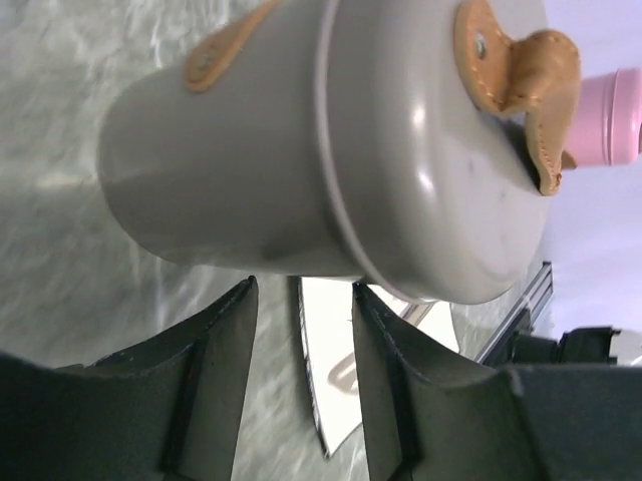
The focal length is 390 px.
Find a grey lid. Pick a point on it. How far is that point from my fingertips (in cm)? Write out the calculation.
Where the fingertips would meet: at (304, 289), depth ≈ 14.9 cm
Grey lid: at (439, 207), depth ≈ 9.5 cm
Ahead = object depth − fingertip depth = 9.5 − 14.9 = -5.4 cm
Right of the fingertips ≈ 3.5 cm
Down from the fingertips ≈ -2.6 cm
Total distance = √(ahead² + right² + down²) = √((-5.4)² + 3.5² + (-2.6)²) = 6.9 cm
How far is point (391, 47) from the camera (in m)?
0.087
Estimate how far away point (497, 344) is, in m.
0.589
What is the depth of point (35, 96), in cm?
16.2
